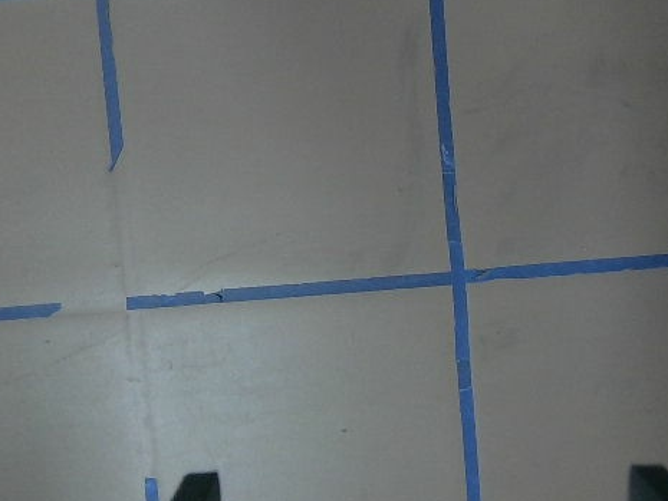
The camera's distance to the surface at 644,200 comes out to 469 mm.
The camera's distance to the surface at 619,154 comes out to 468 mm.
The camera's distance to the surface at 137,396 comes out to 520 mm.
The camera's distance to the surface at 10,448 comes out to 534 mm.
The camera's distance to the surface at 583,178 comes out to 472 mm.
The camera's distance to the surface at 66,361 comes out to 523 mm.
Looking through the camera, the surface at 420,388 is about 498 mm away.
